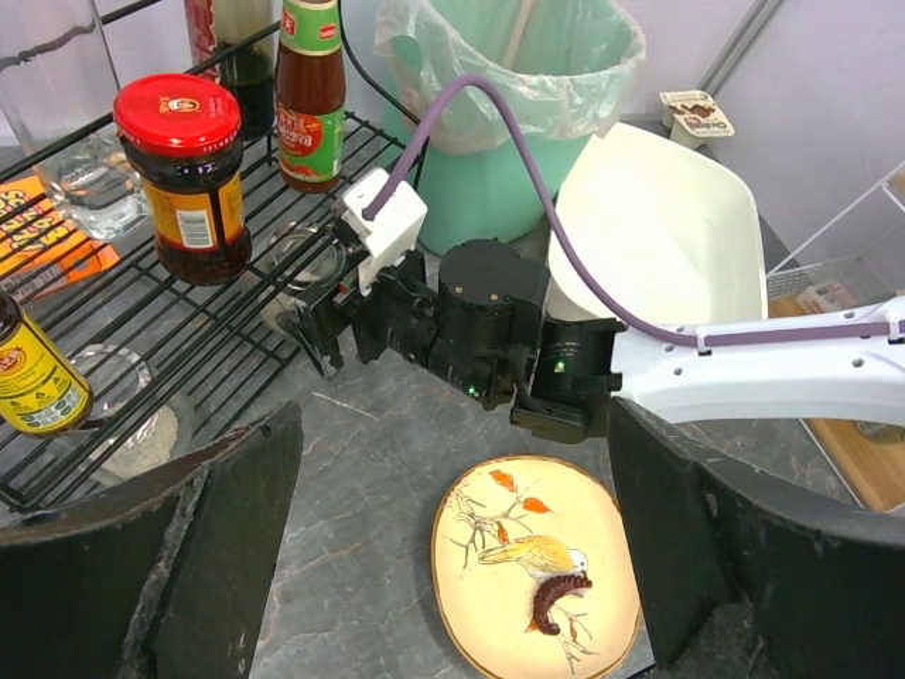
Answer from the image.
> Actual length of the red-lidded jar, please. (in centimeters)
14.1
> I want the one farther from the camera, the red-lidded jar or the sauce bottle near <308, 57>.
sauce bottle
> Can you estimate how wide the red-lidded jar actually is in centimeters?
5.7
